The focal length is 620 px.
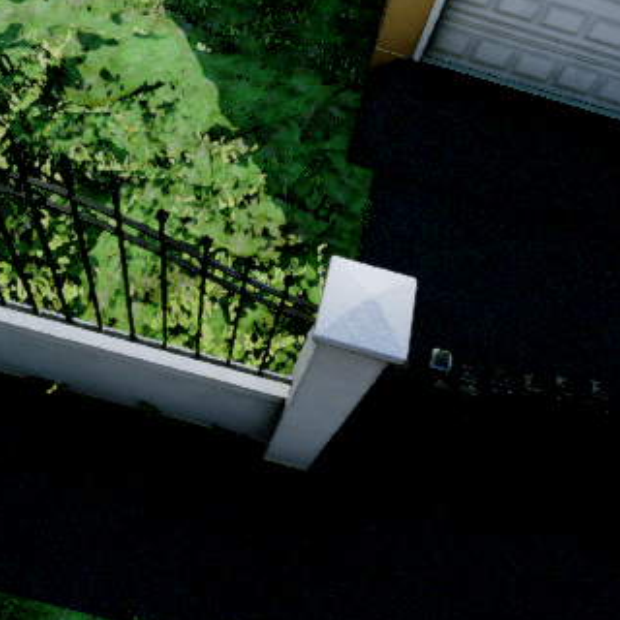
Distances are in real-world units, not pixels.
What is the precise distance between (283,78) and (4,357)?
3982 mm

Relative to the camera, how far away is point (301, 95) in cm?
654

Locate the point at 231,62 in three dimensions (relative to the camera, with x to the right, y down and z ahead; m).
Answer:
(-0.88, -2.80, 6.57)

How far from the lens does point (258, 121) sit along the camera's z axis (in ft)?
20.6

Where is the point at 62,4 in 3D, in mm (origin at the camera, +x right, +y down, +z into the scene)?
(-2776, -3442, 6497)

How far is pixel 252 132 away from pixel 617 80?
405 cm

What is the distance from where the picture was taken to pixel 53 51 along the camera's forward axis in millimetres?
6108

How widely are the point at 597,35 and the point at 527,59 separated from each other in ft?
2.41

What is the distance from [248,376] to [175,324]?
1.45 metres

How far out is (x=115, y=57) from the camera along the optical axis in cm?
631

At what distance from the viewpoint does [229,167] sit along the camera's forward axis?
19.7 feet

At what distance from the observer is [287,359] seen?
5379 millimetres

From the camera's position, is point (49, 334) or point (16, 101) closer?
point (49, 334)

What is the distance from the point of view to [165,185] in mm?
5807

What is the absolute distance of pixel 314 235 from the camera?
19.3ft

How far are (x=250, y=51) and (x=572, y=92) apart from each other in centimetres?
372

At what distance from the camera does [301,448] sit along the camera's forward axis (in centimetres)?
458

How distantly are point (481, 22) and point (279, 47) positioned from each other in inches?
90.5

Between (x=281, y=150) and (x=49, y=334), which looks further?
(x=281, y=150)

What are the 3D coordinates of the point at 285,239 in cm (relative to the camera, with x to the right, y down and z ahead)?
(-23, -72, 580)
